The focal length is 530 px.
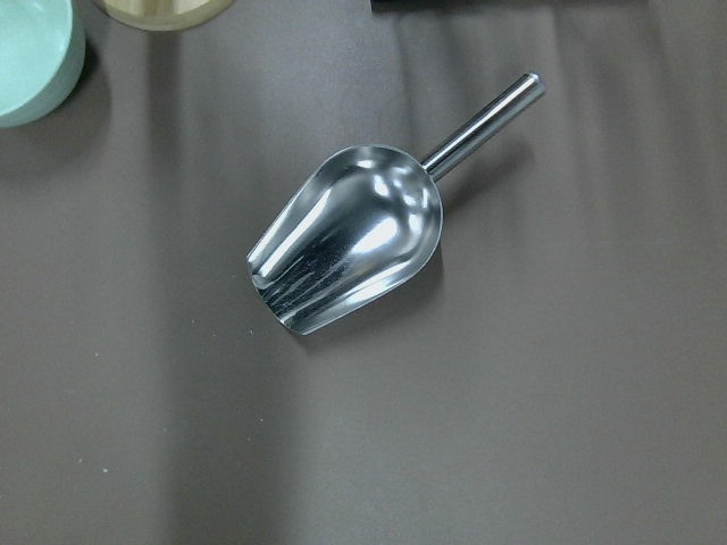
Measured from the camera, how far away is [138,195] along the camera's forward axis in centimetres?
39.0

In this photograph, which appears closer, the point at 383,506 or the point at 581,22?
the point at 383,506

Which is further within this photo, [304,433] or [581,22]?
[581,22]

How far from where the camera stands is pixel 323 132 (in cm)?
39.2

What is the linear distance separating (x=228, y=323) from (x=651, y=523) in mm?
322

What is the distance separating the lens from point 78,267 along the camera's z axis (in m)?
0.386

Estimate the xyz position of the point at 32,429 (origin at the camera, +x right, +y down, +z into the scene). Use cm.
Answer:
(-23.7, 11.4, 37.4)

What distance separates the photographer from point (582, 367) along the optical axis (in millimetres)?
367

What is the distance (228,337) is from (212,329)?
0.013 m

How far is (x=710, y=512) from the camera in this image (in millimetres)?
353

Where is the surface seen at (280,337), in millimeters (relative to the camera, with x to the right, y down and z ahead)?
(-61, 48, 376)

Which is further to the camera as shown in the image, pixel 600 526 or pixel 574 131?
pixel 574 131

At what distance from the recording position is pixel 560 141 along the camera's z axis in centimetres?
38.5

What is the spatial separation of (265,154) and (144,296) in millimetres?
136

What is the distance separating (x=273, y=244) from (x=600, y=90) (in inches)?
10.46

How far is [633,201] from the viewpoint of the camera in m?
0.379

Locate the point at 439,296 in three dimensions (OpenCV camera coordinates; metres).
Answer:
(0.053, 0.019, 0.376)

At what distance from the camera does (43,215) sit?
391 millimetres

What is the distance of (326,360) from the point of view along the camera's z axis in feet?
1.223

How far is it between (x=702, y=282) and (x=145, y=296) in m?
0.398

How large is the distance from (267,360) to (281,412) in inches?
1.49
